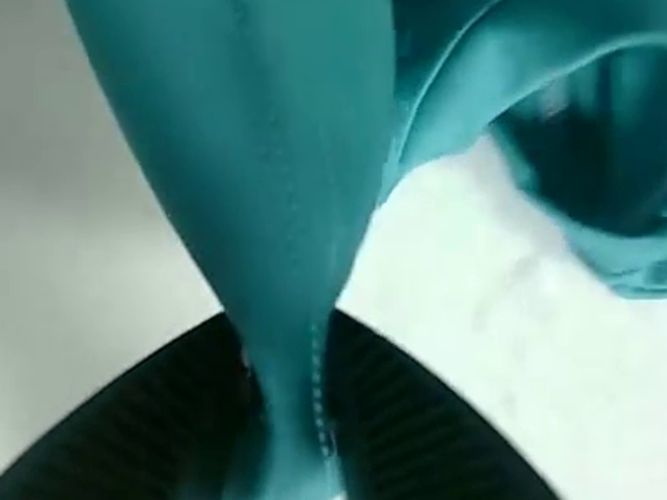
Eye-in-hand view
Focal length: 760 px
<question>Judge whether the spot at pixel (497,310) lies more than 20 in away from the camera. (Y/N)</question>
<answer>N</answer>
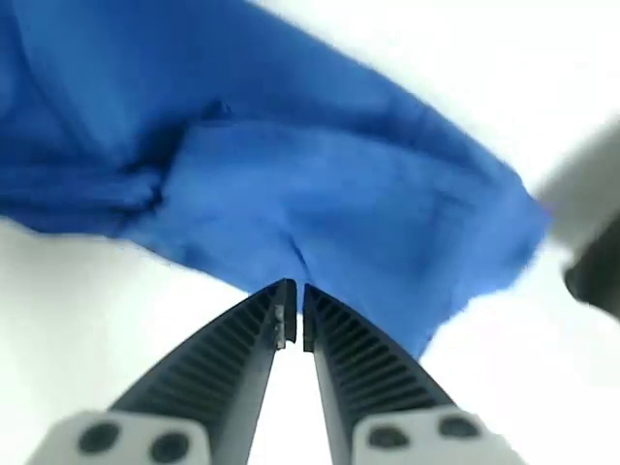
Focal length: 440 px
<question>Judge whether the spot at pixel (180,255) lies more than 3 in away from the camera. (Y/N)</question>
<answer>Y</answer>
